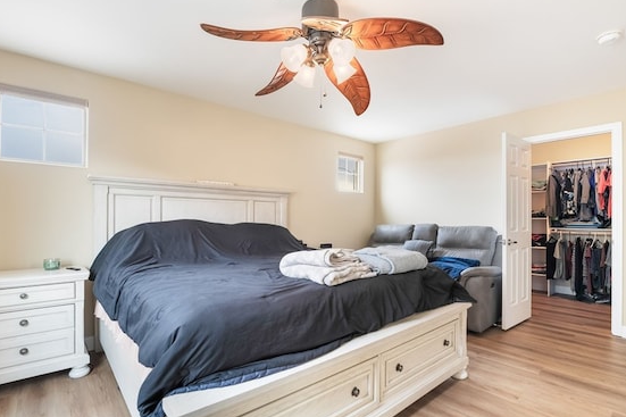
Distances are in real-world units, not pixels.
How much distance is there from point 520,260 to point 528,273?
10.2 inches

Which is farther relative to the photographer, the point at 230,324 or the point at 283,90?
the point at 283,90

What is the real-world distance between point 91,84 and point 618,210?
5.25 m

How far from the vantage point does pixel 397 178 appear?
17.4 ft

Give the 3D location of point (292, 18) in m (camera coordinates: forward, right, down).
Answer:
(2.10, -0.14, -1.25)

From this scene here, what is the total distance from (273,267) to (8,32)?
2.53 m

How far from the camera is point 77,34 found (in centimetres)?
222

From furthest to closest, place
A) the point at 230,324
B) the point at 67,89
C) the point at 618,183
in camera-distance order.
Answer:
the point at 618,183
the point at 67,89
the point at 230,324

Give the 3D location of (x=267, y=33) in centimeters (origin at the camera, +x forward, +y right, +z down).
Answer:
(176, -25, -97)

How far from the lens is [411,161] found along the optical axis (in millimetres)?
5120

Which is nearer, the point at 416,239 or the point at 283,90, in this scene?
the point at 283,90

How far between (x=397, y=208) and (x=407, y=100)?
6.97ft

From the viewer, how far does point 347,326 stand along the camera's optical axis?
160cm

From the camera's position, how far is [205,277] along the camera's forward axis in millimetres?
1867

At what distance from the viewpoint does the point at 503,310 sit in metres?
3.40

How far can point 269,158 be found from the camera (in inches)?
162

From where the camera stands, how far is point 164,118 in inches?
127

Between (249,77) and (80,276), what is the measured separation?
2.16 metres

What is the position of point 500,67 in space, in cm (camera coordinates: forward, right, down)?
(283, 160, -121)

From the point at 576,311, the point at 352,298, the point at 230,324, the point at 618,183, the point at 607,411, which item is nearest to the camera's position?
the point at 230,324

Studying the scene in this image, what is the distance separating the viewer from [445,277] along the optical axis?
2384 mm

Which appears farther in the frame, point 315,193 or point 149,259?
point 315,193

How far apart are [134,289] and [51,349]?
112cm
